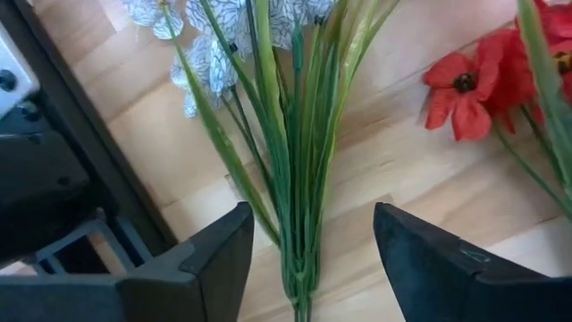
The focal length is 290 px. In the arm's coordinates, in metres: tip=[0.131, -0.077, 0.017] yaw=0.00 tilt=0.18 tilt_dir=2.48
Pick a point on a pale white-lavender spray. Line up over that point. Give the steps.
Pale white-lavender spray: pixel (286, 161)
Where the gripper would land: (318, 194)
Offset right in the image ≈ -0.014 m
Offset up in the image ≈ 0.016 m
Image right, in the arm's axes = (cos(yaw), sin(yaw)) = (cos(0.00), sin(0.00)) = (1.000, 0.000)
Image up, in the arm's axes = (-sin(yaw), cos(yaw)) = (0.000, 1.000)
Move = offset right * image right + offset up * image up = -0.014 * (1.000, 0.000) + 0.016 * (0.000, 1.000) = (-0.014, 0.016) m
Goal = tip + move = (0.131, -0.077) + (-0.014, 0.016) = (0.117, -0.061) m
Length of the move = sqrt((-0.014)^2 + 0.016^2) = 0.021 m
Lined up already (within 0.02 m)? 0.021 >= 0.02, so no
